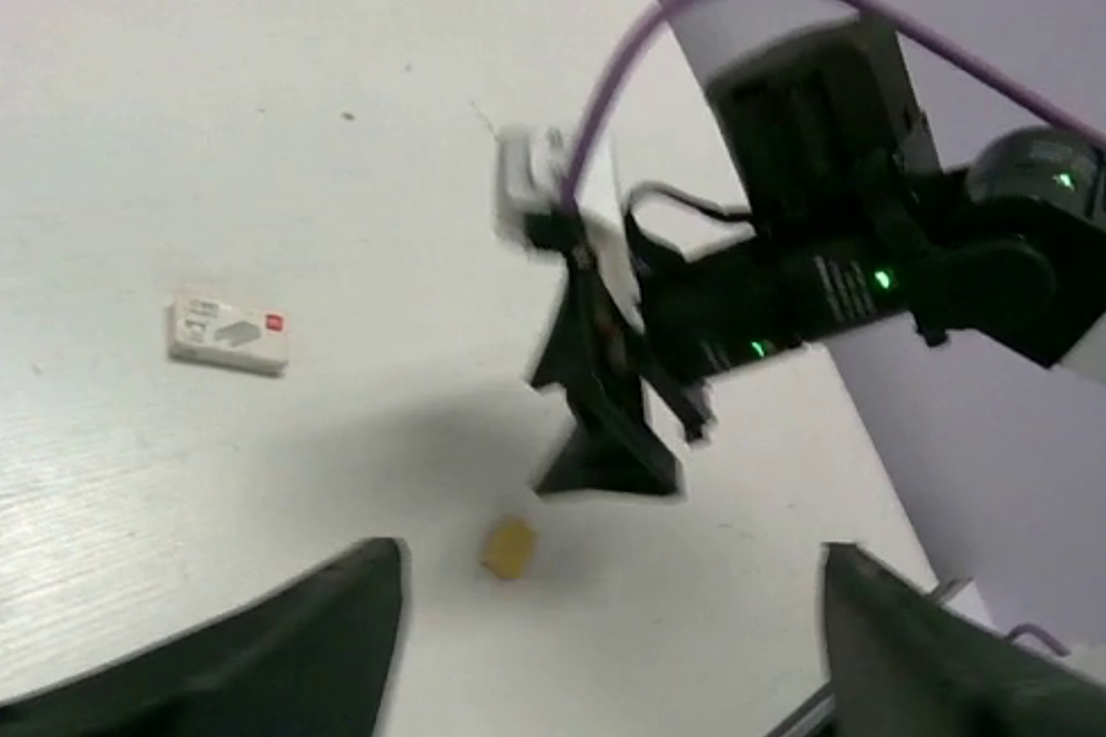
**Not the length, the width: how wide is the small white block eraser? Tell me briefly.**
The width across the small white block eraser works out to 3.2 centimeters.

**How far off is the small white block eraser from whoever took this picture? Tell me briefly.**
Looking through the camera, the small white block eraser is about 44.1 centimeters away.

